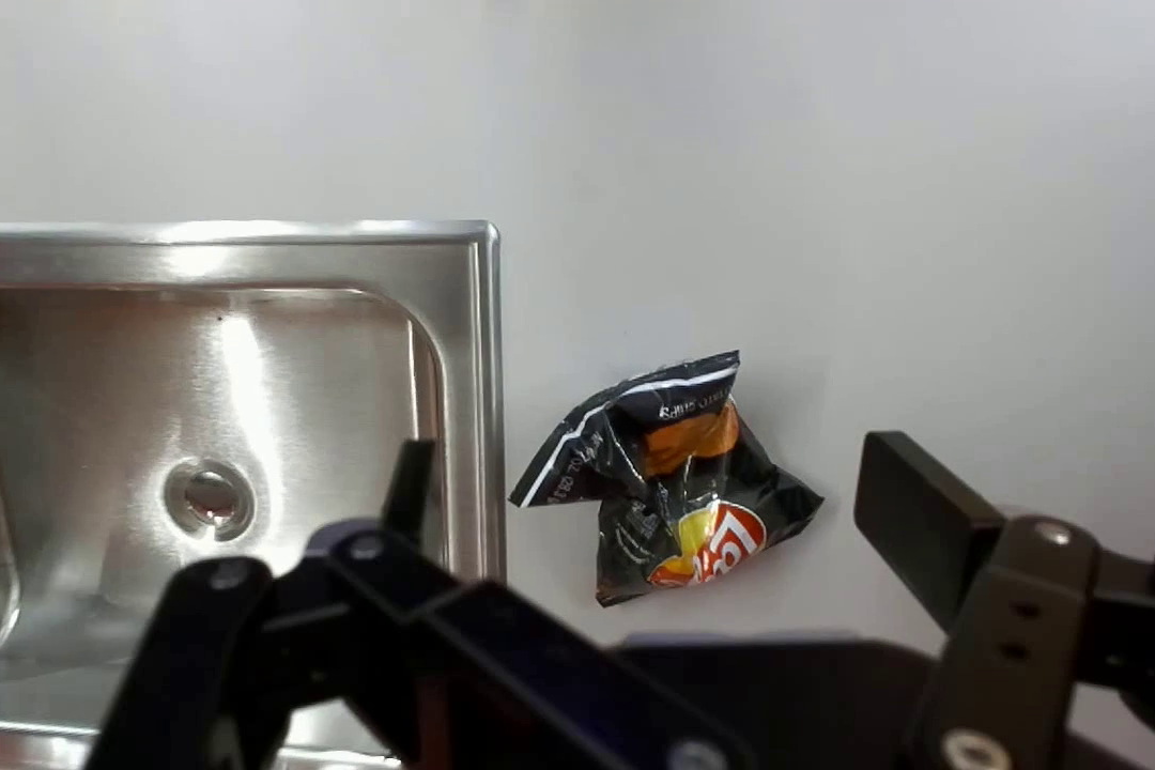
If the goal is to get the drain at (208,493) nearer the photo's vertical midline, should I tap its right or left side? left
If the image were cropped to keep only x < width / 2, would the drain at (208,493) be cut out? no
